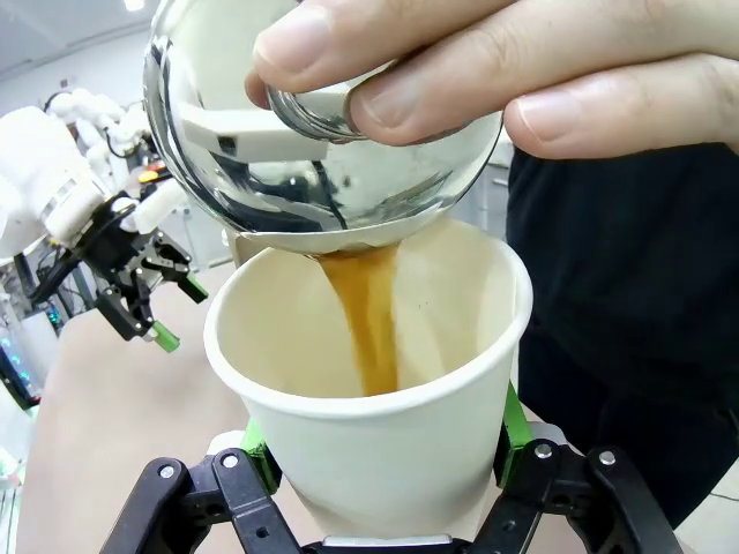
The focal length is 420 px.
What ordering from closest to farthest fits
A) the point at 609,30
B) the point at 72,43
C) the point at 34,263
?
the point at 609,30 < the point at 34,263 < the point at 72,43

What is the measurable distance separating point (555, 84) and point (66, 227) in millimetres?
438

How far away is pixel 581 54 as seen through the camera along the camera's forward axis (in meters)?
0.064

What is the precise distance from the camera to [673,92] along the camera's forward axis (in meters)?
0.061

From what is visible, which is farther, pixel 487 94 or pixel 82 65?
pixel 82 65

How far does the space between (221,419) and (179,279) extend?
0.183 metres

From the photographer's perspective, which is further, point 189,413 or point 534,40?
point 189,413

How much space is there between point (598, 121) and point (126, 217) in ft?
1.377

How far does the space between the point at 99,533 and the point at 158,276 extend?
12.06 inches

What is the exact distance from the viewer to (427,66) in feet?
0.236

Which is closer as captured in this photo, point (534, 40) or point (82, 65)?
point (534, 40)

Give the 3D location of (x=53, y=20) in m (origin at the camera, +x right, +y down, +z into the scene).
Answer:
(-3.520, -2.953, 2.973)

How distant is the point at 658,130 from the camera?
66 mm

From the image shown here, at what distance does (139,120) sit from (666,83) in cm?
235.5

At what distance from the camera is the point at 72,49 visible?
400.7cm

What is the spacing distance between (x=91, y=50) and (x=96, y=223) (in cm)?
611.2

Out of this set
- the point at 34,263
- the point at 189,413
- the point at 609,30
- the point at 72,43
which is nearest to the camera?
the point at 609,30

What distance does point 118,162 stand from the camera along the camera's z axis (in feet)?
7.362

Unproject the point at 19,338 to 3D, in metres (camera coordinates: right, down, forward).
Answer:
(-1.834, 0.277, 1.629)

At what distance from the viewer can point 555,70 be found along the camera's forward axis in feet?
0.222

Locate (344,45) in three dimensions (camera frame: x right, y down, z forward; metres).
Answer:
(-0.004, -0.042, 0.065)

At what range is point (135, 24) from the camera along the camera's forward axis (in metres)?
4.331

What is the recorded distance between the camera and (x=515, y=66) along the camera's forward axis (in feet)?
0.222
